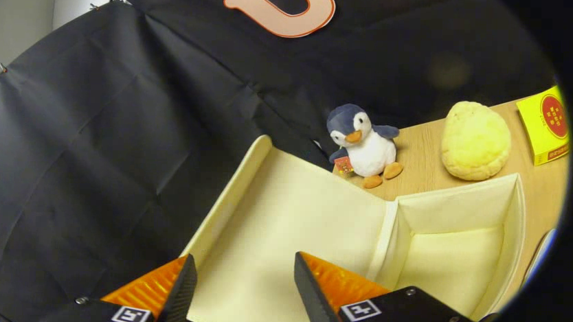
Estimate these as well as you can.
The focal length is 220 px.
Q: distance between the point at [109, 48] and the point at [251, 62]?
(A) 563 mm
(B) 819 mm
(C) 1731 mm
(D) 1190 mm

A

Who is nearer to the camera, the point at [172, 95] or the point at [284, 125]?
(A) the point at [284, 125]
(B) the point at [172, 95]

B

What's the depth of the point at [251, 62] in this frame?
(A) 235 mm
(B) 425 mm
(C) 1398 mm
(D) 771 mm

D

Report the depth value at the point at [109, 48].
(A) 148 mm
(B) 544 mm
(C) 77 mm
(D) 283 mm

B

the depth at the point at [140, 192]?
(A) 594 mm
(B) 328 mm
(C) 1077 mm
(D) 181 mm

A

